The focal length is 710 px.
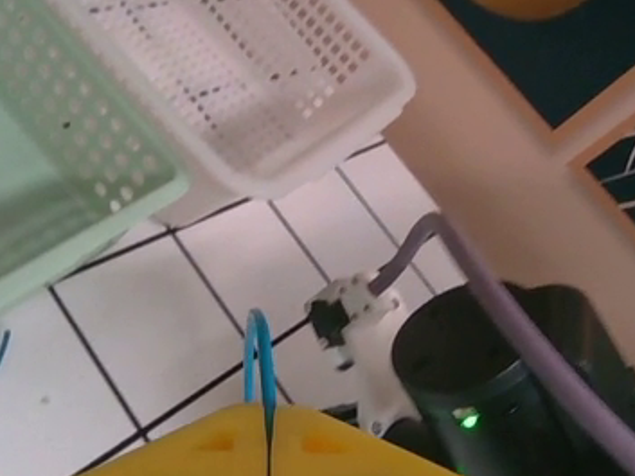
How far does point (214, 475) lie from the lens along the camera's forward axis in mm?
75

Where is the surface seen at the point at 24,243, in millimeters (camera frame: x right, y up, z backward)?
(-170, -3, -401)

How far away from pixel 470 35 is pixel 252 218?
30.7 centimetres

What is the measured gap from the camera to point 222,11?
0.61 m

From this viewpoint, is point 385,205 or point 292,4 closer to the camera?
point 292,4

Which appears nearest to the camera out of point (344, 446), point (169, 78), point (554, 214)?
point (344, 446)

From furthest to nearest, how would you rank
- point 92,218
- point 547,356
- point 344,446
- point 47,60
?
point 92,218, point 47,60, point 547,356, point 344,446

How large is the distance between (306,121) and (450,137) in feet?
0.61

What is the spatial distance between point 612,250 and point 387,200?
0.696 feet

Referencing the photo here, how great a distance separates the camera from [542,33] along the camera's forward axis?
64.7 centimetres

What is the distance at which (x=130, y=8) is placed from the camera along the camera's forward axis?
575 millimetres

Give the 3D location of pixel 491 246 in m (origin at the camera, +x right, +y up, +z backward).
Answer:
(0.175, -0.008, -0.740)

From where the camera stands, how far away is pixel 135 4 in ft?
1.91

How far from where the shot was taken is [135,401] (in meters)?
0.40

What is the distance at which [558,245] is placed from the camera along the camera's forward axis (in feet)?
2.30

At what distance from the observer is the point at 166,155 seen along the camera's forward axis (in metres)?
0.39

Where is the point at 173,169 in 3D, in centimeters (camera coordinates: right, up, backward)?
(-8.1, 3.8, -39.2)

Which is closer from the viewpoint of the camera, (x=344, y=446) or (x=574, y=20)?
(x=344, y=446)

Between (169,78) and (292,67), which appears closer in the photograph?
(169,78)

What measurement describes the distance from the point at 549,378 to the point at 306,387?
0.29 m

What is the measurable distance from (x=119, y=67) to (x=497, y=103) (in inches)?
16.54

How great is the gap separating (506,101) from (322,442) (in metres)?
0.65

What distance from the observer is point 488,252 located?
0.74 meters
